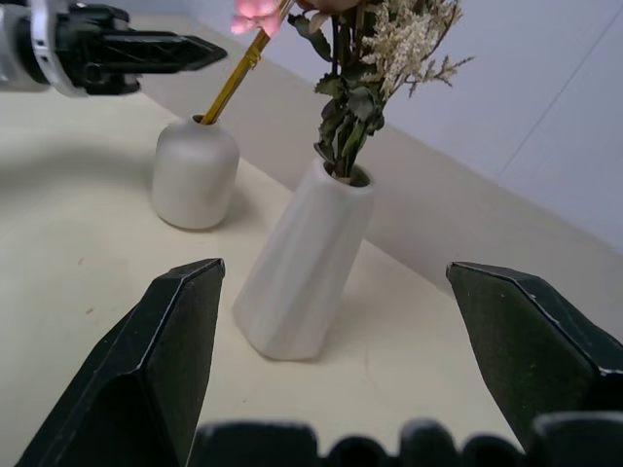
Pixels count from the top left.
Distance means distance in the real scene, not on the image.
Q1. Measure how far pixel <345, 264> and pixel <546, 167> are from each other. A rough figure will do.
A1. Straight line: 58 centimeters.

Q2. Going by depth from the camera, is pixel <546, 167> the nearer one relative to pixel <345, 264>? True or false?
A2. false

Q3. Need depth of pixel <107, 241> from the camera. A rough figure will do.
A3. That's 33 centimeters.

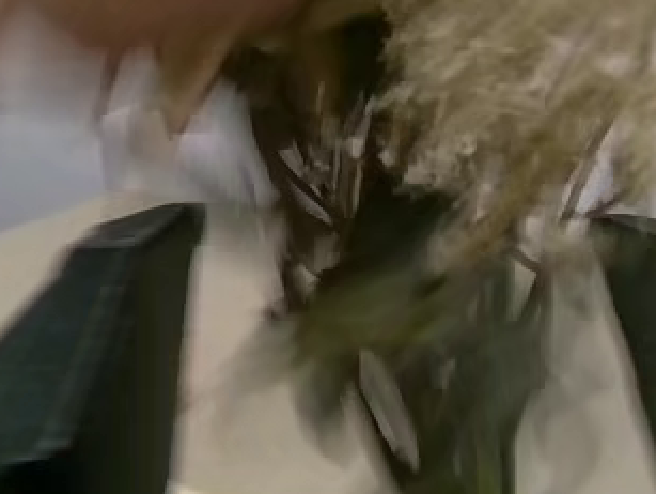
Q4. Measure how far pixel <165, 343> and pixel <599, 253> are from each other. A rough figure will do.
A4. Straight line: 6 centimeters.

Q5. Going by depth from the camera, is pixel <69, 323> the nearer one relative to pixel <599, 253>? True or false?
A5. true

Q6. Need depth of pixel <165, 343> from the camera. A rough figure will do.
A6. That's 9 centimeters.

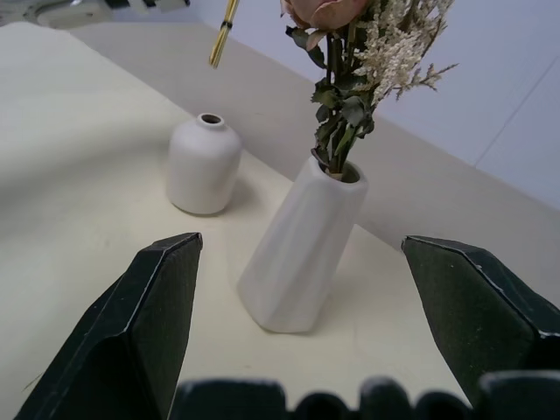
Q7. Measure how far pixel <133, 283> and pixel <84, 195> are from each other. A rough figure will do.
A7. Straight line: 33 centimeters.

Q8. Going by depth from the camera, is pixel <133, 283> the nearer one relative to pixel <92, 45>? True or false?
A8. true

Q9. Need depth of pixel <70, 192> from the camera. A rough figure will do.
A9. That's 35 centimeters.

